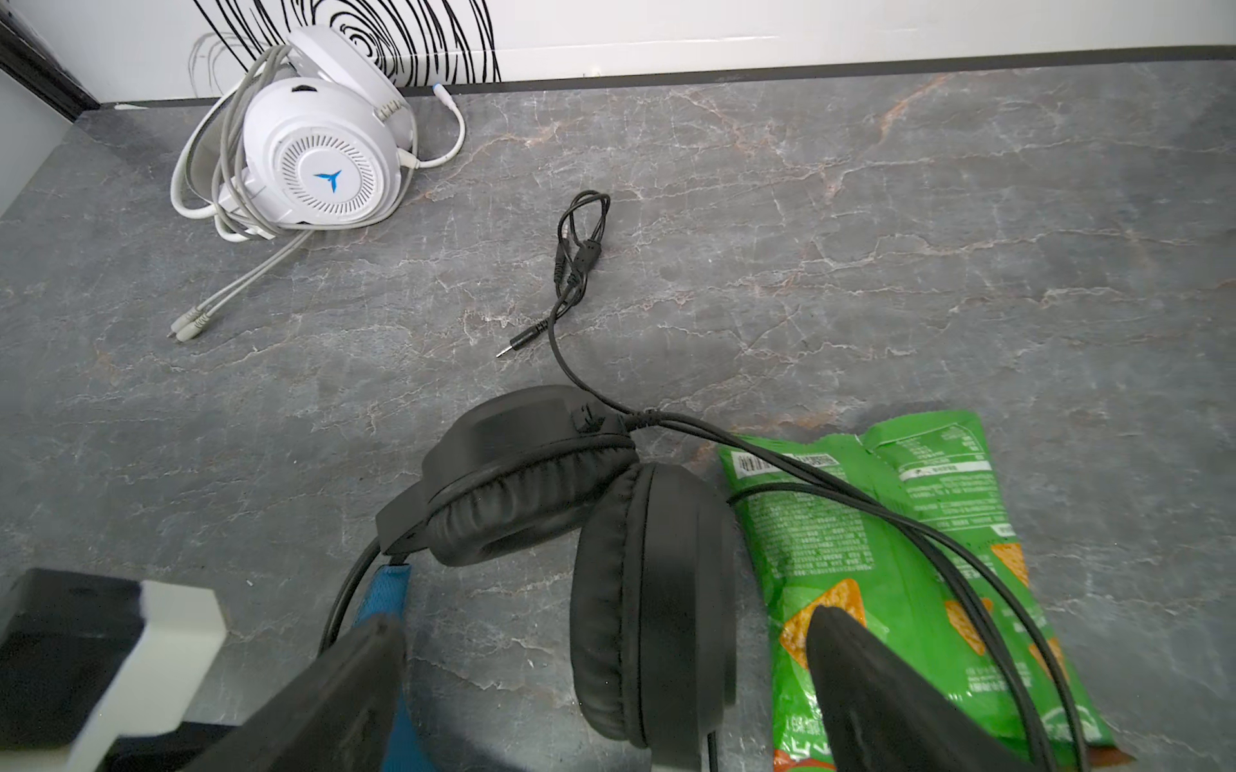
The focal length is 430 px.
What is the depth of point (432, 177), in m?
0.38
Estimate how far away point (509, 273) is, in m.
0.33
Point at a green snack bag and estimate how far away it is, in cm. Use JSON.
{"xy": [830, 556], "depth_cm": 18.9}
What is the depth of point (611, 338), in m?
0.29
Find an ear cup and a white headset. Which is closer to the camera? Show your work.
Ear cup: pixel (620, 542), depth ≈ 15.1 cm
White headset: pixel (302, 143), depth ≈ 29.8 cm
Comparison: 15.1 < 29.8
Closer: ear cup
